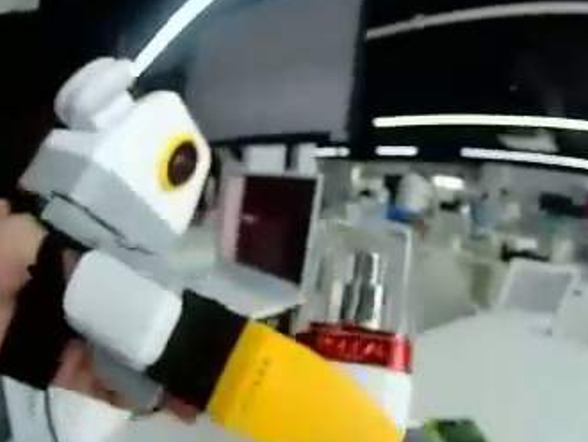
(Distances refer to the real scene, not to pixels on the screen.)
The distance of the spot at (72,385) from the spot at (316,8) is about 0.71m.
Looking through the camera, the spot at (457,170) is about 4.91m away.
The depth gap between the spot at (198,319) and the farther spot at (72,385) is 0.05m.
